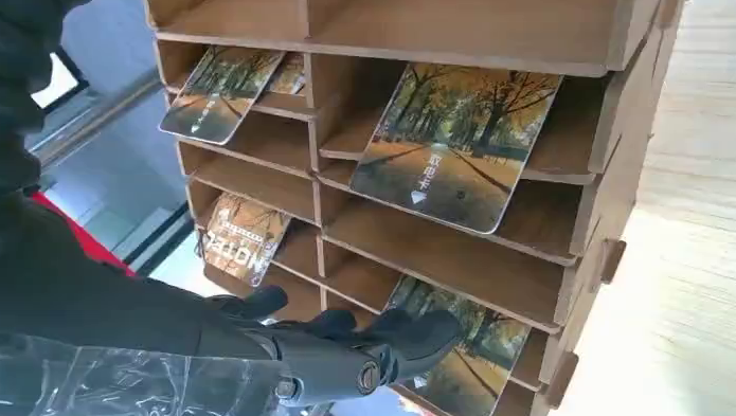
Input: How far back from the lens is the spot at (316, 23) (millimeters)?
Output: 169
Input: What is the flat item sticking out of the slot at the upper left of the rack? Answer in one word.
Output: Card
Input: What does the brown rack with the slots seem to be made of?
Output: Thin wooden board
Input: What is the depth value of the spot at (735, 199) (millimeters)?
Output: 204
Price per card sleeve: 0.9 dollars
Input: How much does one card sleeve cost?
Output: 0.9 dollars
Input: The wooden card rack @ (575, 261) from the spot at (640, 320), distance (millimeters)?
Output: 202
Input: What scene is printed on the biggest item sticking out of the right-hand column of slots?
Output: Autumn trees
